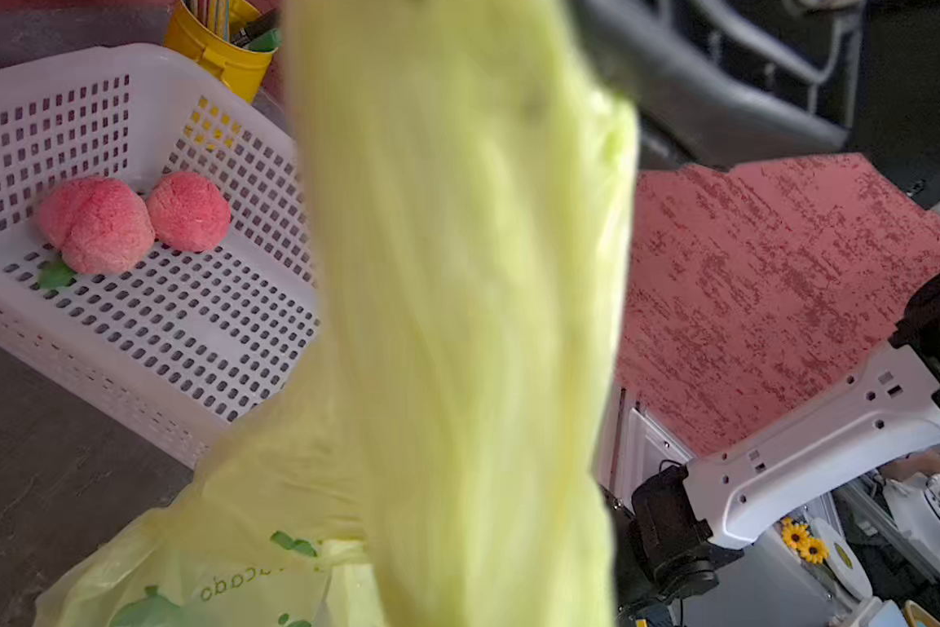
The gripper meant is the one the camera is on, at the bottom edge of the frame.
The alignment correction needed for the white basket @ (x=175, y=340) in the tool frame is 236mm to the left and 123mm down.
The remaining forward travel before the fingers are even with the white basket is 299mm.
